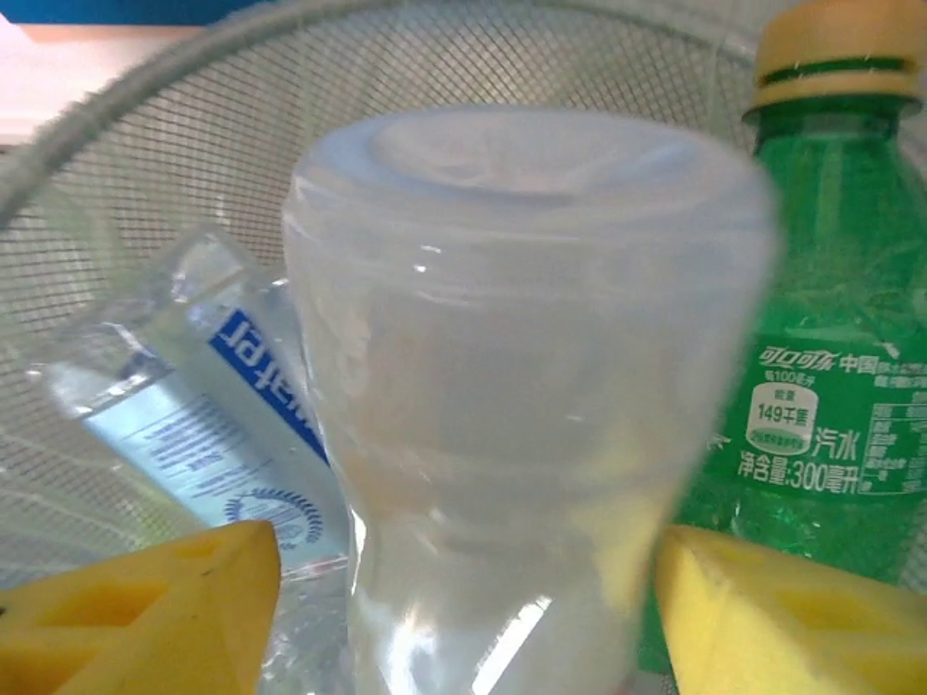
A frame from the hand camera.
If the hand keeps moving straight where it points, how far until the fingertips are level with the blue-label bottle at pixel (217, 420) in inches?
2.3 inches
Is the blue-label bottle at pixel (217, 420) right of the gripper or left of it?
left
Are the gripper fingertips closer than 6 inches to the green bottle at pixel (826, 333)? Answer yes or no.
yes
